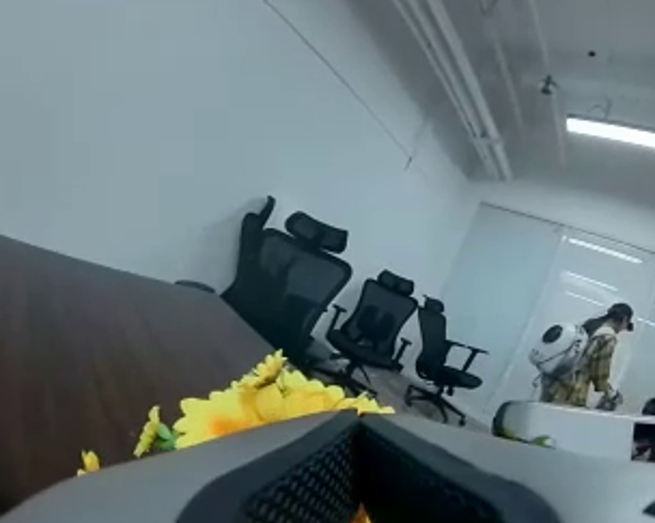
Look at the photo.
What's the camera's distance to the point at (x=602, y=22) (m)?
It's about 1.740 metres away.
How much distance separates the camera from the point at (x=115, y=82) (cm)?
It's 126.8 centimetres away.
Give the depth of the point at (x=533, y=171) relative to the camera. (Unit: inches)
Approximately 128.4 inches.
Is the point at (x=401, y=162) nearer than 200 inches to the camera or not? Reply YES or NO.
YES
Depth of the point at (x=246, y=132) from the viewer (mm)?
I'd say 1795 millimetres.
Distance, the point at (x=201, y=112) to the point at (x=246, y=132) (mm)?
Best guess: 290 millimetres.
